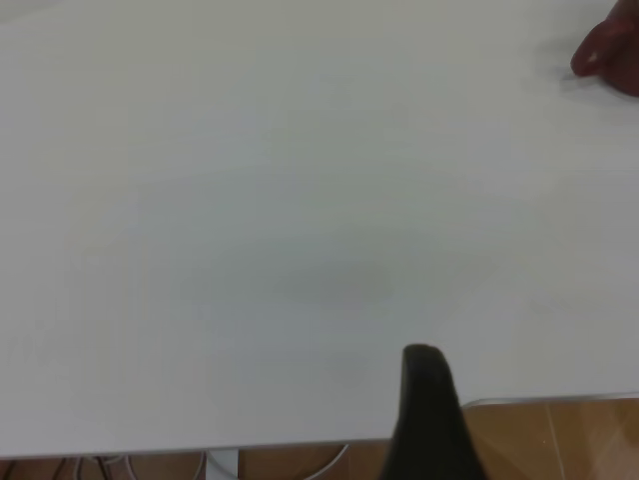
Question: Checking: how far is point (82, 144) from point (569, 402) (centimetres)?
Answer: approx 44.9cm

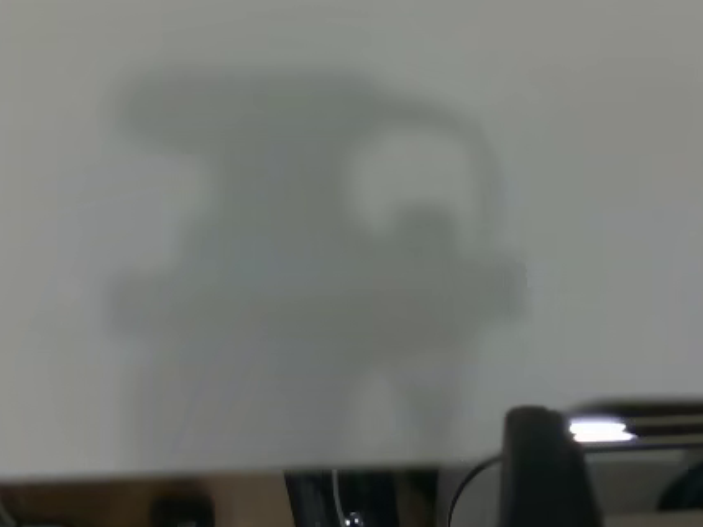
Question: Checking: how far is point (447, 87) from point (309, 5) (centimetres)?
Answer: approx 6.0cm

